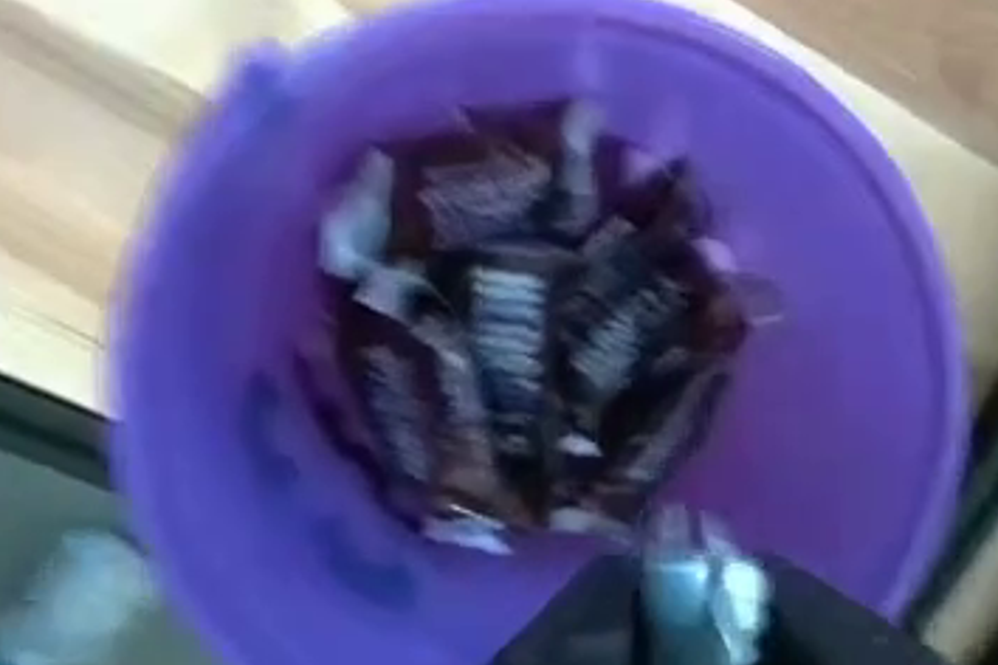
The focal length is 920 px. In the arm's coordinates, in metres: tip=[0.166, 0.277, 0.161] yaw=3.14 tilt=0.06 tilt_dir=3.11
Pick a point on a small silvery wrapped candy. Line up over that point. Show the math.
Small silvery wrapped candy: at (697, 601)
Going straight down, the gripper lands at: (701, 587)
Gap right in the image ≈ -0.004 m
Gap up in the image ≈ 0.010 m
Image right, in the arm's axes = (cos(yaw), sin(yaw)) = (cos(3.14), sin(3.14)) = (-1.000, 0.002)
Image up, in the arm's axes = (-sin(yaw), cos(yaw)) = (-0.002, -1.000)
Move = gap right × image right + gap up × image up = -0.004 × (-1.000, 0.002) + 0.010 × (-0.002, -1.000) = (0.004, -0.010) m
Goal = tip + move = (0.166, 0.277) + (0.004, -0.010) = (0.170, 0.267) m
Distance to move = √(0.004² + (-0.010)²) = 0.011 m
Lined up before moving (within 0.02 m)? 0.011 < 0.02, so yes
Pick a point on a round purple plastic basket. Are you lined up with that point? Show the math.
Round purple plastic basket: at (229, 488)
Going straight down, the gripper lands at: (701, 587)
Gap right in the image ≈ -0.083 m
Gap up in the image ≈ -0.018 m, after correcting for the viewing angle (in raw pixels, the point is above the landing spot)
Image right, in the arm's axes = (cos(yaw), sin(yaw)) = (cos(3.14), sin(3.14)) = (-1.000, 0.002)
Image up, in the arm's axes = (-sin(yaw), cos(yaw)) = (-0.002, -1.000)
Move = gap right × image right + gap up × image up = -0.083 × (-1.000, 0.002) + (-0.018) × (-0.002, -1.000) = (0.083, 0.018) m
Goal = tip + move = (0.166, 0.277) + (0.083, 0.018) = (0.249, 0.295) m
Distance to move = √(0.083² + 0.018²) = 0.085 m
Lined up (within 0.02 m)? 0.085 ≥ 0.02, so no
